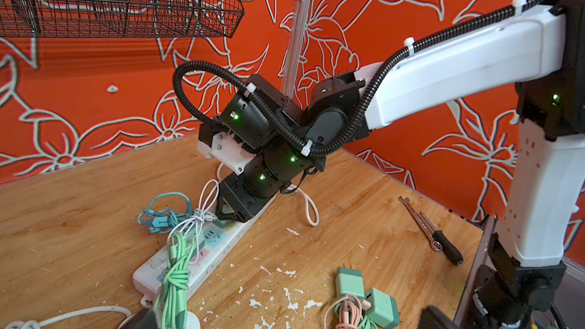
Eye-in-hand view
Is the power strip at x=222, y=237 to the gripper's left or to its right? left
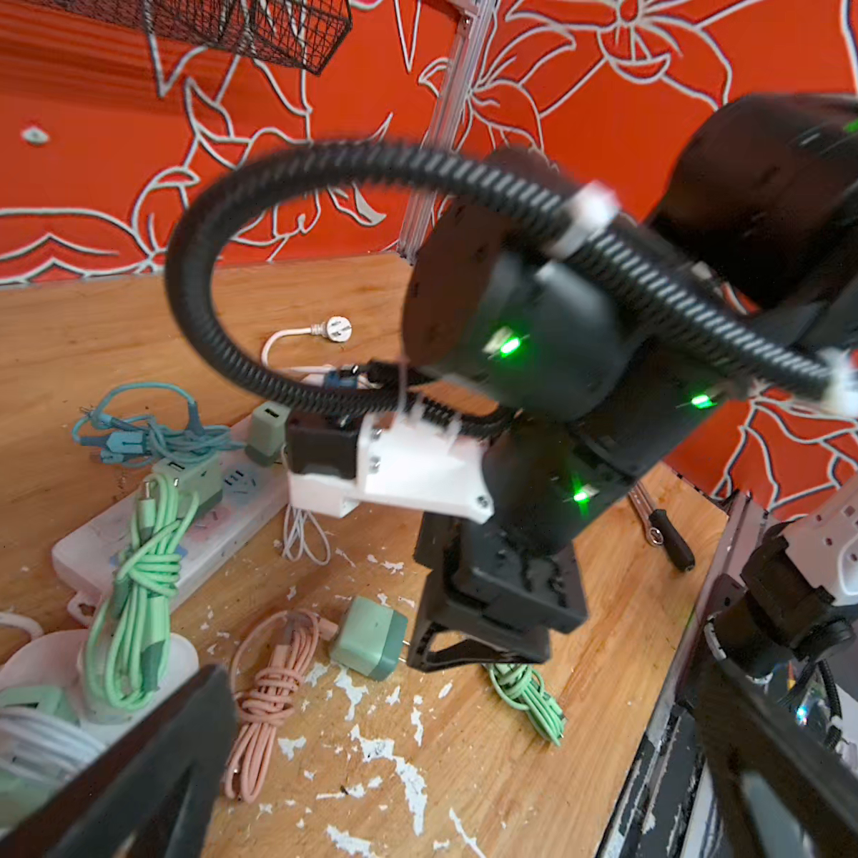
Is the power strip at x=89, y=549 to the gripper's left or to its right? left
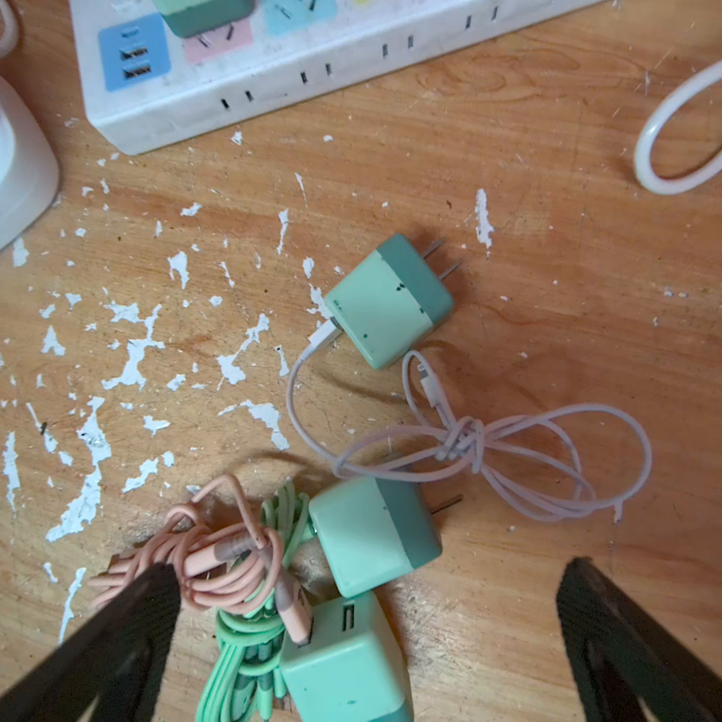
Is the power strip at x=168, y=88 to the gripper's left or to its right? left
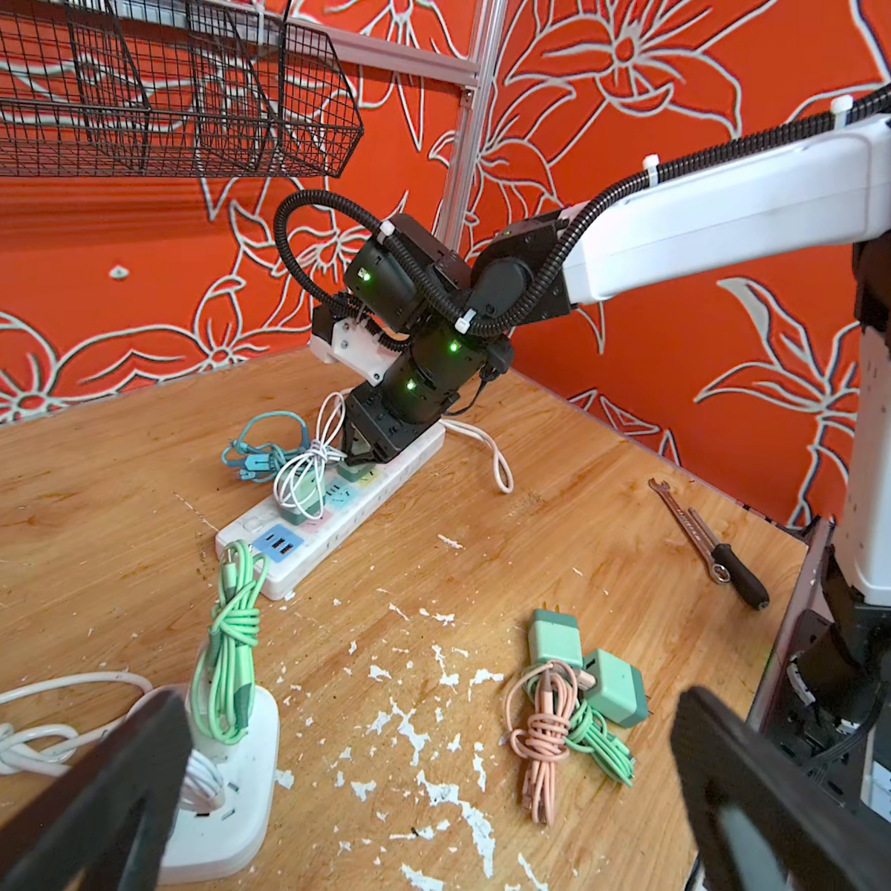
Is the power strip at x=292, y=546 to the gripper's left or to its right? left
